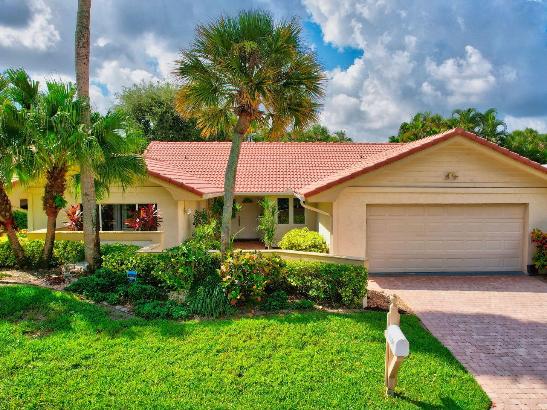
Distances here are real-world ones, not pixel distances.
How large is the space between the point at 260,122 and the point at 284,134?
711 mm

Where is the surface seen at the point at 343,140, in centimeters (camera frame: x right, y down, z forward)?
(885, -806, 4818)

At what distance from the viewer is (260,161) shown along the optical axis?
19866 millimetres

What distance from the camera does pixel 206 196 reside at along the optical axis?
13.4 m

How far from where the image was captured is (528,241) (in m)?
11.4

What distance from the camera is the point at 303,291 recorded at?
8.64 meters

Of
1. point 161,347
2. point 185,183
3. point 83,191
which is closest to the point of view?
point 161,347

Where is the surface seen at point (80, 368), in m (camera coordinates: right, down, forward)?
(-2.73, 2.31, 5.51)

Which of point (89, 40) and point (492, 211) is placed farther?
point (492, 211)

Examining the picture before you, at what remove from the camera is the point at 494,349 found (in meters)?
6.25

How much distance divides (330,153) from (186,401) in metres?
17.4

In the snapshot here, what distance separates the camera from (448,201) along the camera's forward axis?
453 inches

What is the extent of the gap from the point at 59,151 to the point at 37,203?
667 centimetres

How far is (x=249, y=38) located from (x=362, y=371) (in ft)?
23.5

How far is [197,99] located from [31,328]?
219 inches

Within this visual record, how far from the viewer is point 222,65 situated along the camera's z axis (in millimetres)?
8743

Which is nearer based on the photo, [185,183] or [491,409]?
[491,409]

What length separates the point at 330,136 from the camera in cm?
4634

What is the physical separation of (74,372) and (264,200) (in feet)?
41.8

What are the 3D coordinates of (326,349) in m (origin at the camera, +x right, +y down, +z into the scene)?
(0.84, 2.30, 6.04)

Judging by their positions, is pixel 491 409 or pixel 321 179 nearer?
pixel 491 409

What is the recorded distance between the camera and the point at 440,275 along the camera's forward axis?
11546 mm

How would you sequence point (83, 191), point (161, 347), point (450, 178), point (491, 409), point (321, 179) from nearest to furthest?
point (491, 409), point (161, 347), point (83, 191), point (450, 178), point (321, 179)
